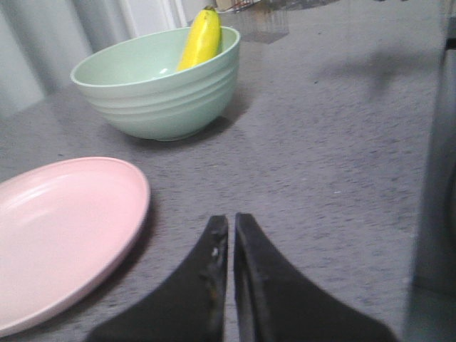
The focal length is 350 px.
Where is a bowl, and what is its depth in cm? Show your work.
Location: (164, 110)
Edges: (89, 102), (236, 71)
Span in the image = √((236 − 89)² + (102 − 71)²) = 150 px
Real span ≈ 15.7 cm
Depth = focal length × real span ÷ span in the image = 350 × 15.7 ÷ 150 = 36.6 cm
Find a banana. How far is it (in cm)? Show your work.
Location: (204, 35)
Edges: (188, 36), (218, 46)
Span in the image = √((218 − 188)² + (46 − 36)²) = 32 px
Real span ≈ 4.0 cm
Depth = focal length × real span ÷ span in the image = 350 × 4.0 ÷ 32 = 43.8 cm
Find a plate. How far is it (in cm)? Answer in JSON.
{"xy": [73, 213], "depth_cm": 33.2}
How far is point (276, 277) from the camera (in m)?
0.075
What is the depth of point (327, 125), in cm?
39.9
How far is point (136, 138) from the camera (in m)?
0.446
